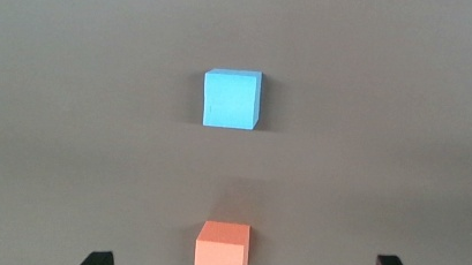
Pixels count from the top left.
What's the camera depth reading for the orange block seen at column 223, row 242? 552 millimetres
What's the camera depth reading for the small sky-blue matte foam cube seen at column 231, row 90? 510 millimetres
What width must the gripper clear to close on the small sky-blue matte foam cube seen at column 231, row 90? 62 millimetres
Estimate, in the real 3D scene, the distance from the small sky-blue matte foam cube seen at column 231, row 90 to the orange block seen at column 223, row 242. 192 millimetres
